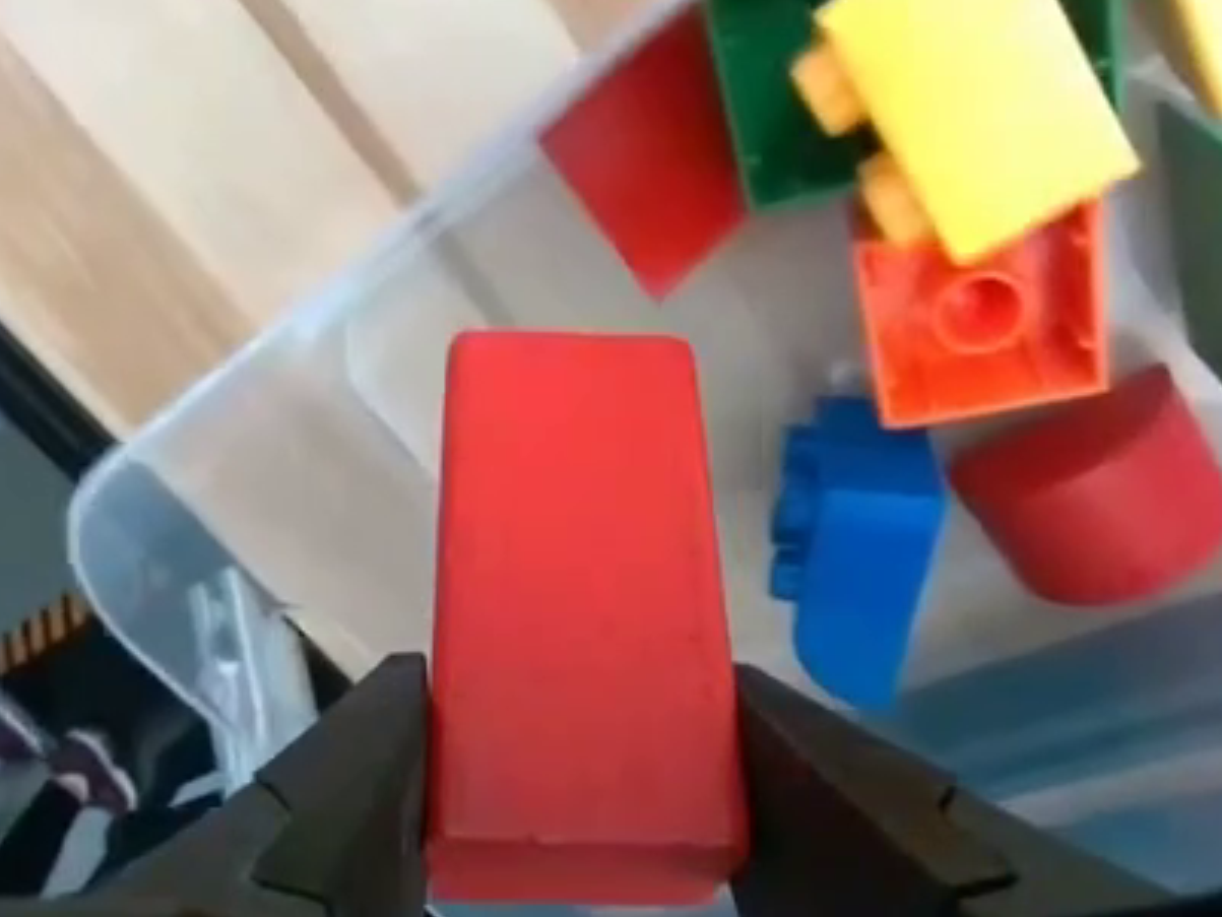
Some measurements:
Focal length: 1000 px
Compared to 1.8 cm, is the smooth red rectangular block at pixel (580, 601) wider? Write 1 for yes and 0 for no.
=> 1
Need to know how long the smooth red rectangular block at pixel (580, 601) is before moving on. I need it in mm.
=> 61 mm
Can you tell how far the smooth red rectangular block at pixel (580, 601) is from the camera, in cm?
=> 9.7 cm
